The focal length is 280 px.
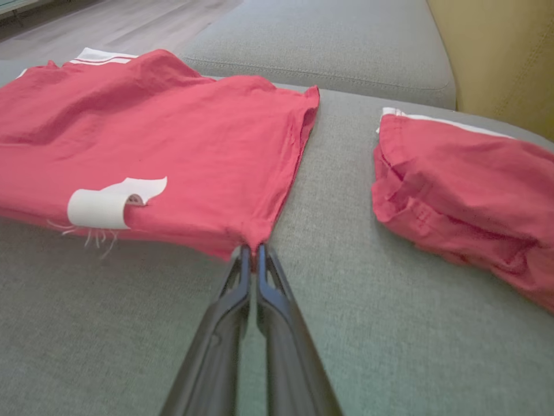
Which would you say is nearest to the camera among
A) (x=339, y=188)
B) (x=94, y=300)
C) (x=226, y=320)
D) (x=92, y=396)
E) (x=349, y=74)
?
(x=226, y=320)

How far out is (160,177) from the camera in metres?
0.218

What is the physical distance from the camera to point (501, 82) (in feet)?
1.509

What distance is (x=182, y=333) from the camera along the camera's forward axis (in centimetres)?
15.3

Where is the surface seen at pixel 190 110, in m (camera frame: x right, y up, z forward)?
(-0.091, 0.101, 0.297)

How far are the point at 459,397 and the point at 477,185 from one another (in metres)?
0.126

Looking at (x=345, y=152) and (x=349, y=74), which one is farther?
(x=349, y=74)

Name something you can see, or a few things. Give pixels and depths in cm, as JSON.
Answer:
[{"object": "yellow cushion", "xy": [527, 63], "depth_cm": 42.2}]

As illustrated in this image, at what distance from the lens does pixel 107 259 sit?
0.584ft

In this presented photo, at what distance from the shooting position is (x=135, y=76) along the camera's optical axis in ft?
1.006

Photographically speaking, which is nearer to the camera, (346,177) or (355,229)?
(355,229)

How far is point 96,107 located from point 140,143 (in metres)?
0.076

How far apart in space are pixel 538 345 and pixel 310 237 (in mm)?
146

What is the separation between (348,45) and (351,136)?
347 mm

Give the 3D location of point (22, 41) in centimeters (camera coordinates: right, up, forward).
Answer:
(-156.2, 103.3, 162.7)

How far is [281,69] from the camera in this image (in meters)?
0.530

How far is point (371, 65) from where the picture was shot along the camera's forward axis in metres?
0.521

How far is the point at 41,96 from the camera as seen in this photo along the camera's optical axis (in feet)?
0.986
